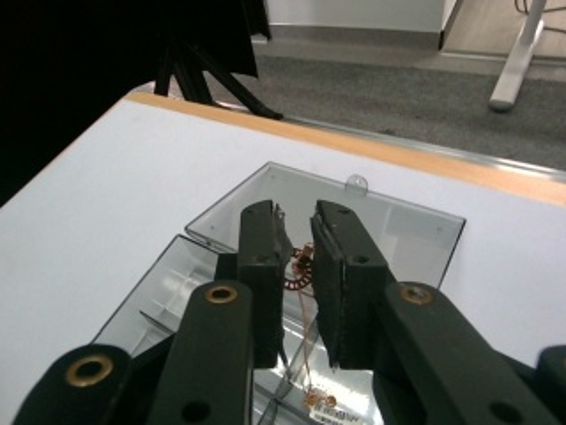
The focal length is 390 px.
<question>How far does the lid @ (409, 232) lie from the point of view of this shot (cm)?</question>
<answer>approx. 30.9 centimeters</answer>
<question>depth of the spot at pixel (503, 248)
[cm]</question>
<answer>approx. 29.0 centimeters</answer>
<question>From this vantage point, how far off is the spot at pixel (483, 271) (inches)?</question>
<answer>approx. 11.1 inches</answer>
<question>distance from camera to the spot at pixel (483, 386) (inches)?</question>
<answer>approx. 2.0 inches</answer>
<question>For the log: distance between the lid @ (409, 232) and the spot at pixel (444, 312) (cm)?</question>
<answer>approx. 25.3 centimeters</answer>
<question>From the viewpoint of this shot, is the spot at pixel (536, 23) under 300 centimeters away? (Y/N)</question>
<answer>Y</answer>
